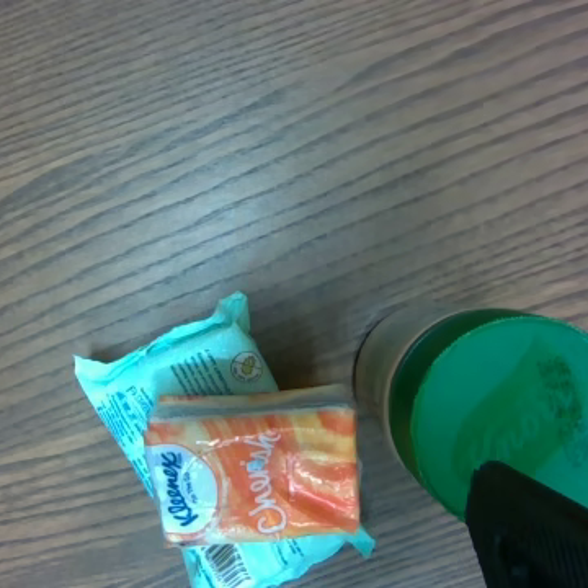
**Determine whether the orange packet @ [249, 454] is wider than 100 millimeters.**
nope

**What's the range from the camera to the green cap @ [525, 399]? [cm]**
15.2 centimeters

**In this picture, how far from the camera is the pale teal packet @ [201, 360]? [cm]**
20.8 centimeters

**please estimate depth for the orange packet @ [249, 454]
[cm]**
18.7 centimeters

